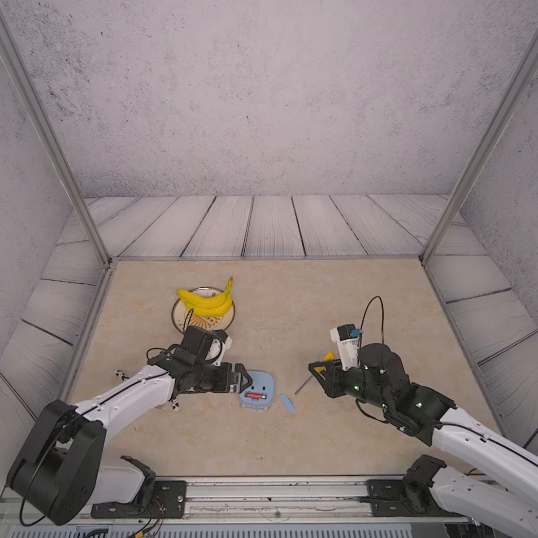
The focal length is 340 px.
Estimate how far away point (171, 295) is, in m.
1.13
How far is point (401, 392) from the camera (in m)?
0.60
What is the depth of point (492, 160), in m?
0.94
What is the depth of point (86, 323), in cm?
111.5
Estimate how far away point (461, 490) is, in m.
0.59
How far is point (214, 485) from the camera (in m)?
0.77
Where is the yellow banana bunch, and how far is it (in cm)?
(213, 306), 104.1 cm
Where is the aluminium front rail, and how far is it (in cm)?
(346, 502), 75.0 cm
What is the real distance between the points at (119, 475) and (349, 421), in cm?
55.7
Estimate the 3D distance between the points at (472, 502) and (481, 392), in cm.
46.5
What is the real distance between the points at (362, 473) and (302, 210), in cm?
76.7
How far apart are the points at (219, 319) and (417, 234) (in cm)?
75.9
